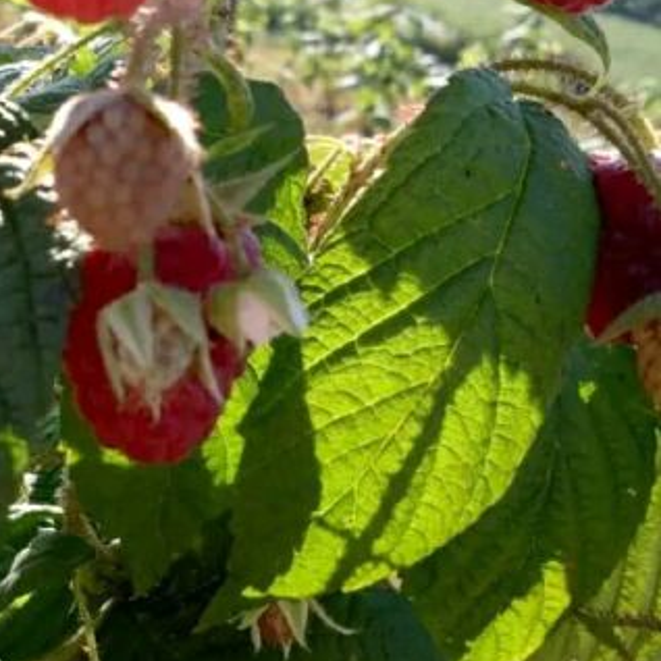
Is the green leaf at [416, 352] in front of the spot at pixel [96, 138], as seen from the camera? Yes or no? no
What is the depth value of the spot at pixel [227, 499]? 29.8cm
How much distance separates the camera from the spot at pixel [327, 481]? 29.0cm
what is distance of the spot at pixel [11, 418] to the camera 26.0cm
